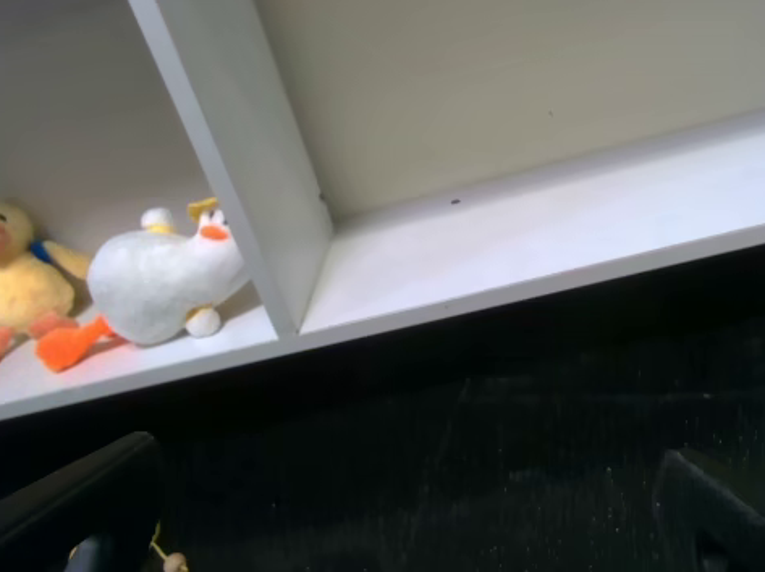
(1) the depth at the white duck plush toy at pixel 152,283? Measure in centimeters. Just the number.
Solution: 33.1
